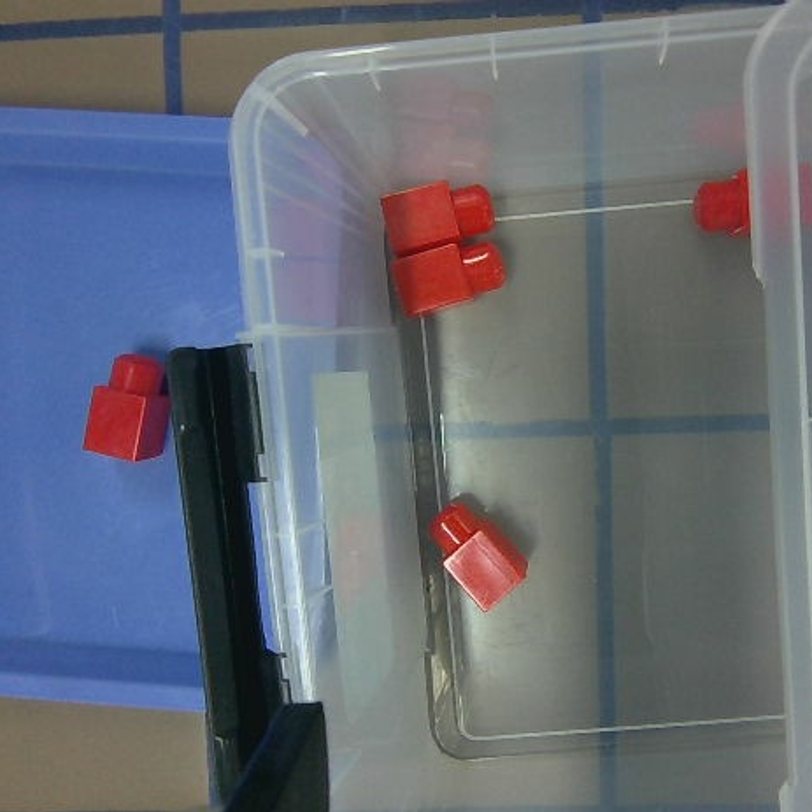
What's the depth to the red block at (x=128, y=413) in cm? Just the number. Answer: 44.6
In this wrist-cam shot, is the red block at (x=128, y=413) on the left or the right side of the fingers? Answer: left
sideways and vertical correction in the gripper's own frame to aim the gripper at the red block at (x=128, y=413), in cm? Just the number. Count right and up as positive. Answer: (-22.1, 3.1)
